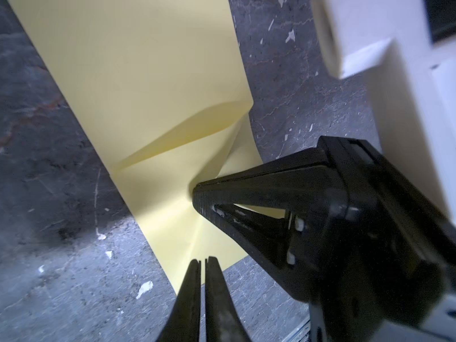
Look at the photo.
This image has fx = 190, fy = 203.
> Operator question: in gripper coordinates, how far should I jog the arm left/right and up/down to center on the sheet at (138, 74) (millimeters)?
It's 31mm left and 81mm up in the gripper's frame.
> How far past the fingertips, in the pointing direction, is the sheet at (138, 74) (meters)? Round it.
That'd be 0.04m.
